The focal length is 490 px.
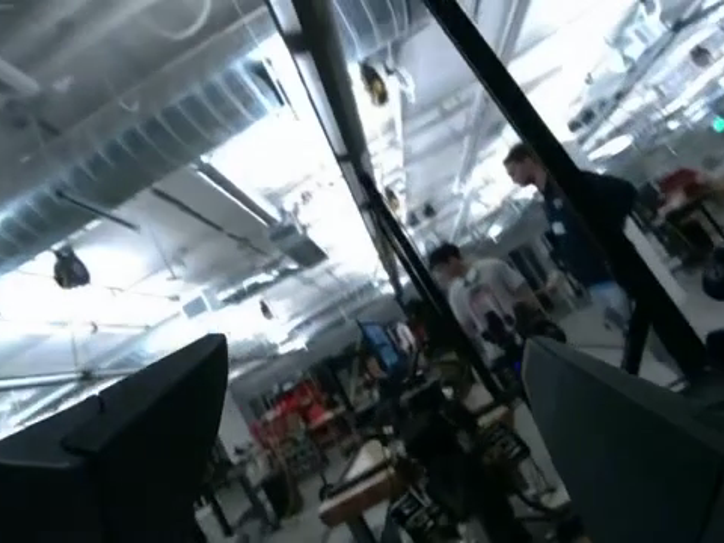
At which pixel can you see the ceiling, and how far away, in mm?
(196, 249), 4895 mm

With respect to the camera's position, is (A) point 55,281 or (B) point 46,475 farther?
(A) point 55,281

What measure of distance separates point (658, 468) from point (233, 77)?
291.8 centimetres

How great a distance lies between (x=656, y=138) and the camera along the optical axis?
4812 mm

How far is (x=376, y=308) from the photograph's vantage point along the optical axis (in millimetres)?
5370

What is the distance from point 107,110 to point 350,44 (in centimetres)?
138.4

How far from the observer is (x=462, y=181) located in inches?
201.41

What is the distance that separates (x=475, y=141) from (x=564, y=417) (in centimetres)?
513.5

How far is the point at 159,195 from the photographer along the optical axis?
13.175 feet

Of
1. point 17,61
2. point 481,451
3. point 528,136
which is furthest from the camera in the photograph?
point 17,61

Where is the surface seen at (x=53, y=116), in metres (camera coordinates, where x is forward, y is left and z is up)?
(2.534, 1.651, 0.827)

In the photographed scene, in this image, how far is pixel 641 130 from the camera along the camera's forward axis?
15.820ft

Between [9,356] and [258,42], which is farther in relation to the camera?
[9,356]

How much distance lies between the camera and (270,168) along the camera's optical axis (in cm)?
430.1

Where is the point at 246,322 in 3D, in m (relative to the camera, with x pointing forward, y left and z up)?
(5.280, 1.261, -0.552)

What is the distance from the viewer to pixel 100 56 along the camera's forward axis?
2387 mm

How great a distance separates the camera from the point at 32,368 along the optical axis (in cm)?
409.6

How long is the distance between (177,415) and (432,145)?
510.0cm
